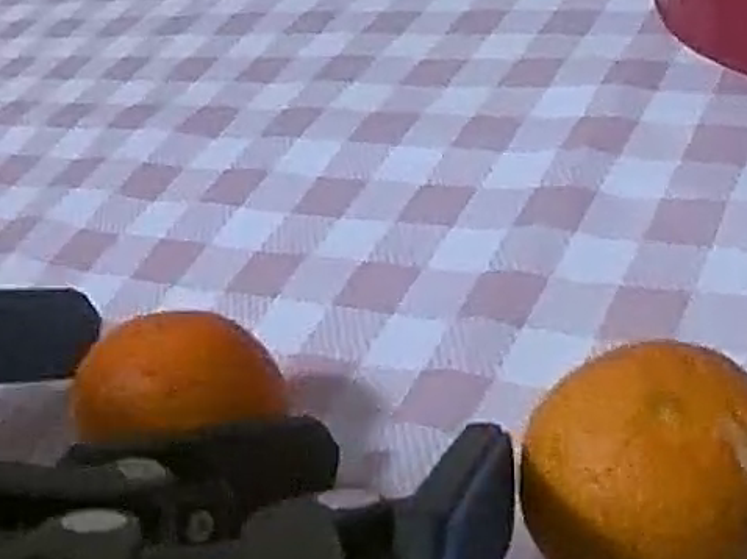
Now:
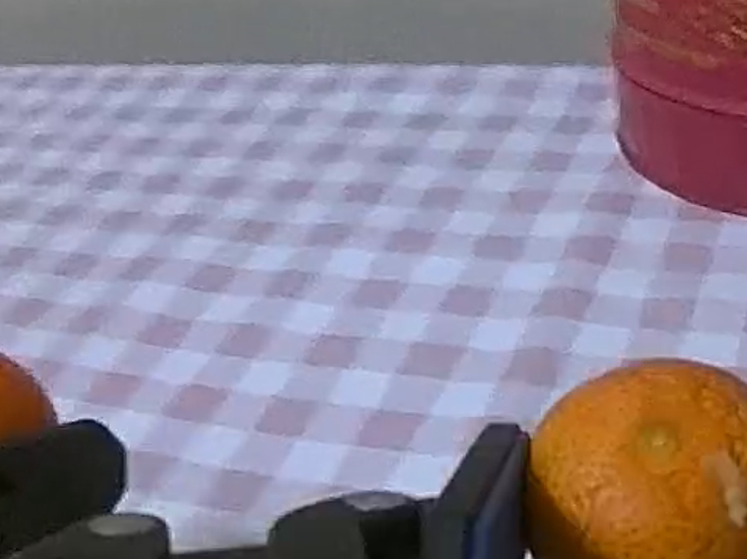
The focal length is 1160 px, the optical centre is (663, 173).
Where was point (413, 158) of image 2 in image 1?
[408, 25]
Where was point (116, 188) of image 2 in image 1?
[77, 76]
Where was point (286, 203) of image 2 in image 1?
[254, 85]
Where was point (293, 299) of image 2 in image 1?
[230, 205]
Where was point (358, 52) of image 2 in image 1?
out of view
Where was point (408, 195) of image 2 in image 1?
[394, 70]
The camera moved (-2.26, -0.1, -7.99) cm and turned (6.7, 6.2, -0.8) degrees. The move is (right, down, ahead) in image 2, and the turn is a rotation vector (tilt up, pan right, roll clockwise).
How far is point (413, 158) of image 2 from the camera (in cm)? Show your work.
Same point in image 1: (408, 25)
Lens distortion: small
Without the rotation = (408, 25) rotated by (-6.7, -6.2, 0.8) degrees = (277, 155)
Parallax in x = 277 − 413 = -136 px
Pixels from centre = 277 − 663 = -386 px
Depth = (focal length × move right − pixels from centre × move ahead) / parallax = (1160 × (-2.26) − (-386) × (-7.99)) / (-136) = (-2621.6 − 3084.14) / (-136) = -5705.74 / (-136) = 42.0 cm
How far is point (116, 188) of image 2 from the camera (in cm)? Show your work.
Same point in image 1: (77, 76)
Lens distortion: too large to triangulate
Depth ≈ 40.7 cm
